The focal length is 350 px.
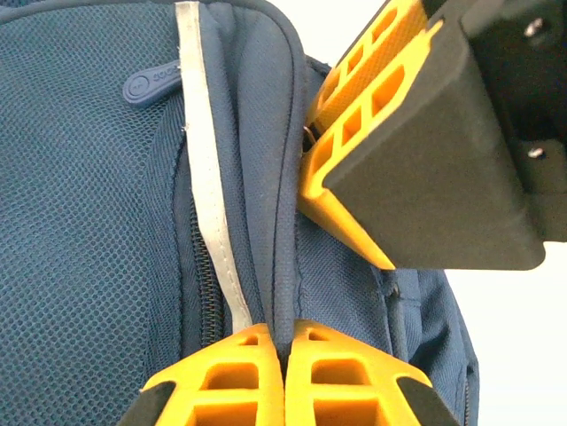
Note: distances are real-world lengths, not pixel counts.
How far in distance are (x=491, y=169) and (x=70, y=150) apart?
0.138m

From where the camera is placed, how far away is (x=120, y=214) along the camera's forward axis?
125 millimetres

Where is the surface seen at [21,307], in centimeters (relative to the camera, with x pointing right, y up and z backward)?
(-8.5, -3.2, -11.2)

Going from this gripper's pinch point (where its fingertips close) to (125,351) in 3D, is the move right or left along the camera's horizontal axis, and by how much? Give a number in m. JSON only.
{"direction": "left", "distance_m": 0.051}

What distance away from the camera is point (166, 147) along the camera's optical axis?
0.127 m

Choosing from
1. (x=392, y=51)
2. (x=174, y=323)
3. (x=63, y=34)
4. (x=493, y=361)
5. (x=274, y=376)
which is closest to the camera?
(x=274, y=376)

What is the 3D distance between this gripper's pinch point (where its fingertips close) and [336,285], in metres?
0.034

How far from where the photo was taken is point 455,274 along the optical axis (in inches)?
10.03

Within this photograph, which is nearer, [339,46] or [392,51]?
[392,51]

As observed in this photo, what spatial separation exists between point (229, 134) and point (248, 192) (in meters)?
0.023

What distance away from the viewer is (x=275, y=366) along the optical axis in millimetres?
68

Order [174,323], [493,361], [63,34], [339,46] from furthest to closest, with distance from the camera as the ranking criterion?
1. [339,46]
2. [493,361]
3. [63,34]
4. [174,323]

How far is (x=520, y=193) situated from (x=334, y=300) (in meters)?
0.066

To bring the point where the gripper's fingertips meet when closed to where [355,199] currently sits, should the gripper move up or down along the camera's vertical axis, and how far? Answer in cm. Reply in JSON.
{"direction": "up", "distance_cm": 3.7}

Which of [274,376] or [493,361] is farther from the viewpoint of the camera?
[493,361]

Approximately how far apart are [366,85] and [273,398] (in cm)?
8.1

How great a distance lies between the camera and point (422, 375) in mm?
64

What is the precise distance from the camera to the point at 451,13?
2.49 inches

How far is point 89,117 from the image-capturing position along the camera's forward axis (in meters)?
0.134

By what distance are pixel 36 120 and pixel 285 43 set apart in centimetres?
10.1

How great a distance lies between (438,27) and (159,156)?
0.323ft

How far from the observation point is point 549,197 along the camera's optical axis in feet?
0.235

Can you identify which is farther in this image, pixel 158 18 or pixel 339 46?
pixel 339 46

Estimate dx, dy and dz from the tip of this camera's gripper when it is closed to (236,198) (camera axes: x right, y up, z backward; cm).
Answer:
(-1.4, 3.8, -1.0)

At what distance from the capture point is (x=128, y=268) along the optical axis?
12.0 cm

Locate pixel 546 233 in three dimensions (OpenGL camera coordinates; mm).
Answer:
(62, -5, -80)

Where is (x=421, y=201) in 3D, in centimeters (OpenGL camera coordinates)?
(3.1, 0.2, -7.5)
